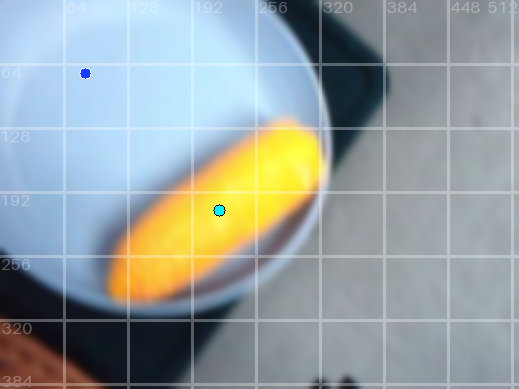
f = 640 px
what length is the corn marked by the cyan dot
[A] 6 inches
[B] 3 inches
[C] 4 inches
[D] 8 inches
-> A
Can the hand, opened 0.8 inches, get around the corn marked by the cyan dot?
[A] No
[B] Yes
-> A
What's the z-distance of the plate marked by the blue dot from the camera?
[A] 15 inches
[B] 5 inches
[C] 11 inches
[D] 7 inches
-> A
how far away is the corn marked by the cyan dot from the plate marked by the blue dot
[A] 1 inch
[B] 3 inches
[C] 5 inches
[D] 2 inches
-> C
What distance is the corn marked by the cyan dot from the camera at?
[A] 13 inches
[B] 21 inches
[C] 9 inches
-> A
